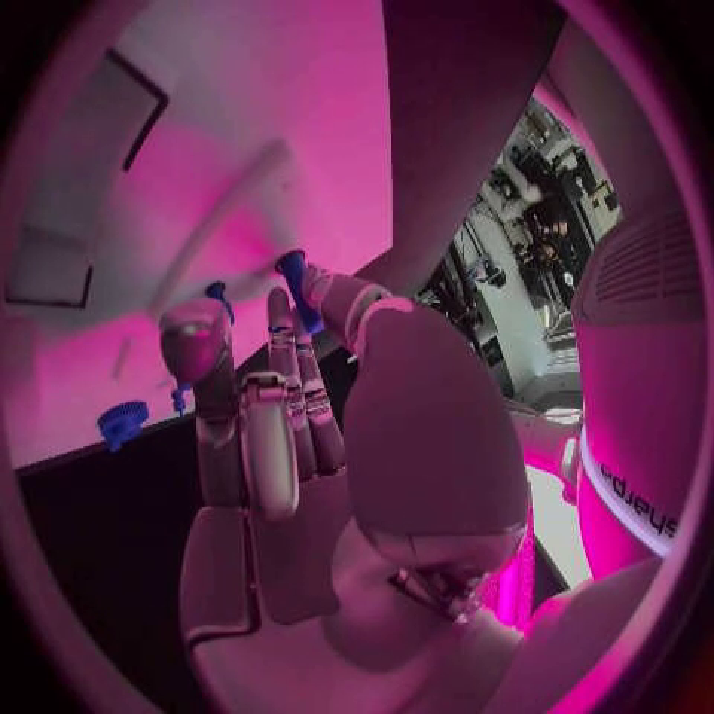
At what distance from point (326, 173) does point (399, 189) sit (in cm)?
7.3

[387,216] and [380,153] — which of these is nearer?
[380,153]

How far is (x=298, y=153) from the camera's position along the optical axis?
6.8cm

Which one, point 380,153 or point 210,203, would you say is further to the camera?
point 380,153

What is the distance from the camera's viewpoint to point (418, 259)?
1.046 ft

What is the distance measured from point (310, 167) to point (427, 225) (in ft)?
0.619

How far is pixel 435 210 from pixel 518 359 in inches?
114.05

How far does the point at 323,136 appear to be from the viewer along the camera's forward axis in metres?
0.066

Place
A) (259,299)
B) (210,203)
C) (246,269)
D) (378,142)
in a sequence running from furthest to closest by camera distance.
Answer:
(259,299) > (246,269) > (378,142) > (210,203)

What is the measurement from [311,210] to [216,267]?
2.29 inches

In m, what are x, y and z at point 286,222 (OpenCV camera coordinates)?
(-0.036, -0.058, 0.095)

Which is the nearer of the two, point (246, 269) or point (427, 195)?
point (246, 269)

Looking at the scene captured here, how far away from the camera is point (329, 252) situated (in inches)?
5.89

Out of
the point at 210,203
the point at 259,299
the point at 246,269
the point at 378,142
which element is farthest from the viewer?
the point at 259,299

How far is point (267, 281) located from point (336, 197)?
0.217 feet

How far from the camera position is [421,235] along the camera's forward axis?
0.775 ft

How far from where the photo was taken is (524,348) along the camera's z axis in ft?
6.859

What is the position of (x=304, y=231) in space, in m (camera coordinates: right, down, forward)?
(-0.029, -0.062, 0.111)

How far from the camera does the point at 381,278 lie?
0.299 meters

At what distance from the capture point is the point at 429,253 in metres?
0.323

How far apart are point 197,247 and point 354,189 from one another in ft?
0.302

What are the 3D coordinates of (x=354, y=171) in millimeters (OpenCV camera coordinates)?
(1, -83, 94)

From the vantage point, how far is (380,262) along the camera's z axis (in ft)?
0.792
